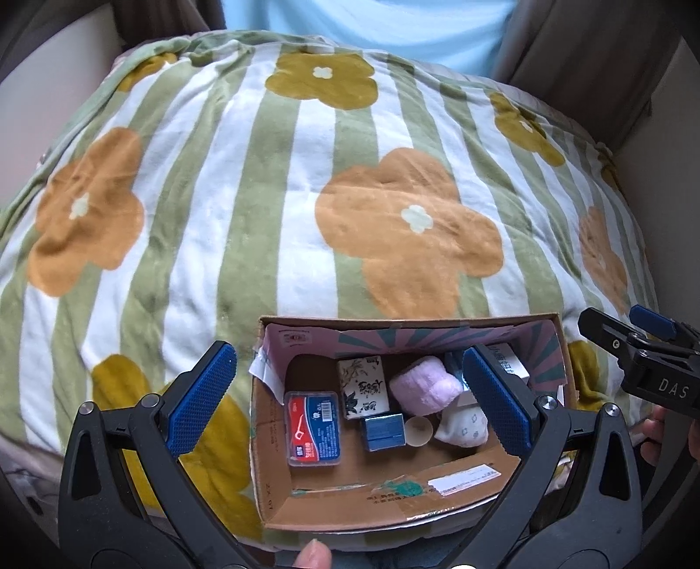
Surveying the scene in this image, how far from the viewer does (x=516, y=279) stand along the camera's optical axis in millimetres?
346

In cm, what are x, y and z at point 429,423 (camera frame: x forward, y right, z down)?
(25.2, 8.6, 16.3)

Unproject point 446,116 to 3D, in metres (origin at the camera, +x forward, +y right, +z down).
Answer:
(0.463, 0.197, -0.318)

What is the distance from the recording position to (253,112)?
0.415m

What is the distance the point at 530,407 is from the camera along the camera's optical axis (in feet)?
0.224

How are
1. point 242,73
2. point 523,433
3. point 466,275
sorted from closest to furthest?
1. point 523,433
2. point 466,275
3. point 242,73

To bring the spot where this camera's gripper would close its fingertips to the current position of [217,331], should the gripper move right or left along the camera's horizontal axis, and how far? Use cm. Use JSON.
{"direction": "left", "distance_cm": 15.3}

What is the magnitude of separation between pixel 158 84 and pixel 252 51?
0.856 feet

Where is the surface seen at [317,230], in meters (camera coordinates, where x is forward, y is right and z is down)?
(0.350, -0.043, -0.055)

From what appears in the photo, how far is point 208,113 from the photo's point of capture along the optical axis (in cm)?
40.4

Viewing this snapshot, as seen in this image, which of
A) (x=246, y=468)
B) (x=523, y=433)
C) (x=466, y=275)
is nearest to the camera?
(x=523, y=433)

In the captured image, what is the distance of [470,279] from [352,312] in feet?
0.543

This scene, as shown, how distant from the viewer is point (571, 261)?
1.237 feet

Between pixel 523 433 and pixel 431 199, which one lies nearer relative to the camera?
pixel 523 433

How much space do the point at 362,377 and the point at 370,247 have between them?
165 millimetres

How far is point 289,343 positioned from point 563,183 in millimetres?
653

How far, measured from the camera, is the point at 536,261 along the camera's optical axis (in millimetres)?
366

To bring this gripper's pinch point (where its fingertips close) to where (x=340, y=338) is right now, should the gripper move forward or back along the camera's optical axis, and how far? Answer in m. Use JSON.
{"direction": "forward", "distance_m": 0.110}

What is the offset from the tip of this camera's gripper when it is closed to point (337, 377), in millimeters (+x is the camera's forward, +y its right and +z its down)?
(151, -14, 81)

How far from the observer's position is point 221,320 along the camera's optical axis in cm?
28.6

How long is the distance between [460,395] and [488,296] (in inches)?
6.02

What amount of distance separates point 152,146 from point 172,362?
375 mm

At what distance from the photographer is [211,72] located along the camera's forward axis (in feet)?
1.429

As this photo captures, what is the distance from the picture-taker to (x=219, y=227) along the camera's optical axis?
0.332m

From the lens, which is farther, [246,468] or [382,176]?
[382,176]

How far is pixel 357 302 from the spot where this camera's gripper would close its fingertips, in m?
0.184
